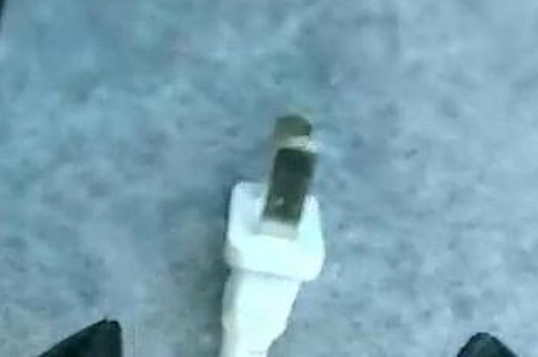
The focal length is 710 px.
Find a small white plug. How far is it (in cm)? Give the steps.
Position in the image: (275, 245)
Edge pixels: (228, 264), (321, 270)
Apparent span = √((321 - 228)² + (270 - 264)²) = 93 px
Actual span ≈ 1.5 cm
Distance from the camera = focal length × actual span / apparent span = 710 × 1.5 / 93 = 11.5 cm
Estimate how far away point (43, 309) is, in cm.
12.8
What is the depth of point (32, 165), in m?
0.118
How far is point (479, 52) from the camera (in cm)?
11.7
